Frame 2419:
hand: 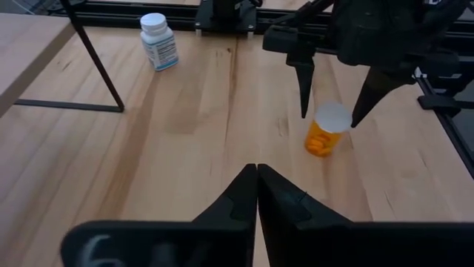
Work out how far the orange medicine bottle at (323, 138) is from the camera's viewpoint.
298 millimetres
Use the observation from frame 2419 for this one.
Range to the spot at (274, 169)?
317 millimetres
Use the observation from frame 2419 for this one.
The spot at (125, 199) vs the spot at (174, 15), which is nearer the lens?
The spot at (125, 199)
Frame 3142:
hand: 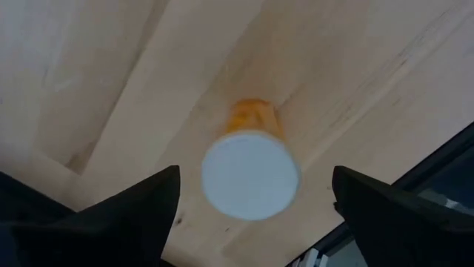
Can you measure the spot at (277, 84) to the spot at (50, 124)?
172 millimetres
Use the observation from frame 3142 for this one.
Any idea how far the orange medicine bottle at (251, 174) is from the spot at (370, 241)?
50 millimetres
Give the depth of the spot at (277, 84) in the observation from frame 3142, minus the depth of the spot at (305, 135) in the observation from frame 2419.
-199 millimetres
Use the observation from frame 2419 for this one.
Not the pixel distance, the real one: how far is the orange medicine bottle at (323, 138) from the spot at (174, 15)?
430 millimetres
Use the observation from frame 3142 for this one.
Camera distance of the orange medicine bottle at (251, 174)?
105 millimetres
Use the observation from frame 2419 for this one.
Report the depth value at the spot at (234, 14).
481 millimetres
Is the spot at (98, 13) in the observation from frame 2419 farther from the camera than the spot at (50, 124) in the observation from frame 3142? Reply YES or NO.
YES
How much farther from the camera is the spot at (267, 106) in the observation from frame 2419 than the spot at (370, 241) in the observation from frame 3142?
302 millimetres
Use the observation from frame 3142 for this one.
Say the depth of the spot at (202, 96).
160 millimetres
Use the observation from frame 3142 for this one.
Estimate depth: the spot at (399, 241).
69 millimetres
